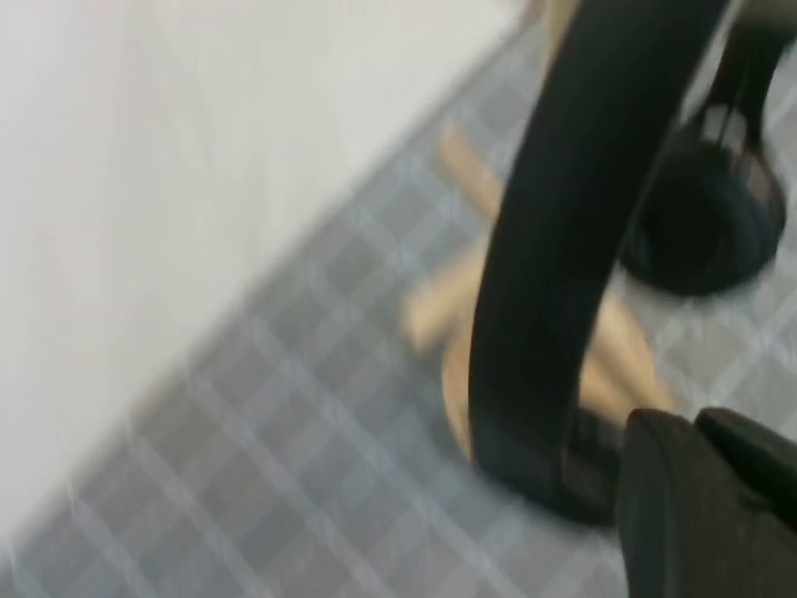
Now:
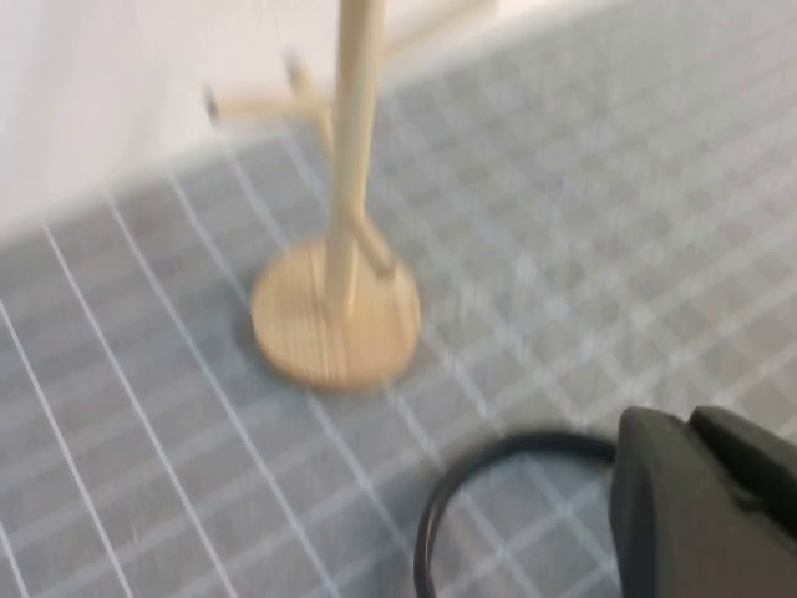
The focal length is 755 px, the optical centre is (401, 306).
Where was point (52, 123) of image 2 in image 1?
[156, 266]
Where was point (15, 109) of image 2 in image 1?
[113, 271]
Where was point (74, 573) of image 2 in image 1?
out of view
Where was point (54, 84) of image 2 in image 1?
[143, 229]
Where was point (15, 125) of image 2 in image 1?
[119, 286]
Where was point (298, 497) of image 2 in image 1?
out of view
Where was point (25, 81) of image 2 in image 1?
[113, 241]
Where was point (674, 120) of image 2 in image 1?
out of view
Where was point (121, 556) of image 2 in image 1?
out of view
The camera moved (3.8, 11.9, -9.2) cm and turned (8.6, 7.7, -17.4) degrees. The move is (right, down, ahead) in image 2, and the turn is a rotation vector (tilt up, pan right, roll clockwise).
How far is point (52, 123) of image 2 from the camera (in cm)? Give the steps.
Same point in image 1: (156, 266)
Lens distortion: small
With the camera's turn undone = (156, 266) rotated by (-8.6, -7.7, 17.4) degrees = (48, 288)
Shift in y = 288 - 123 = 165 px
Pixels from centre = 288 - 306 = -18 px
Depth = (focal length · move down - pixels from centre · move ahead) / shift = (755 · 11.9 - (-18) · (-9.2)) / 165 = (8984.5 - 165.6) / 165 = 8818.9 / 165 = 53.4 cm
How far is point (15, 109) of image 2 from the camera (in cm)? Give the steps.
Same point in image 1: (113, 271)
Lens distortion: small
With the camera's turn undone = (113, 271) rotated by (-8.6, -7.7, 17.4) degrees = (1, 279)
Shift in y = 279 - 109 = 170 px
Pixels from centre = 279 - 306 = -27 px
Depth = (focal length · move down - pixels from centre · move ahead) / shift = (755 · 11.9 - (-27) · (-9.2)) / 170 = (8984.5 - 248.4) / 170 = 8736.1 / 170 = 51.4 cm
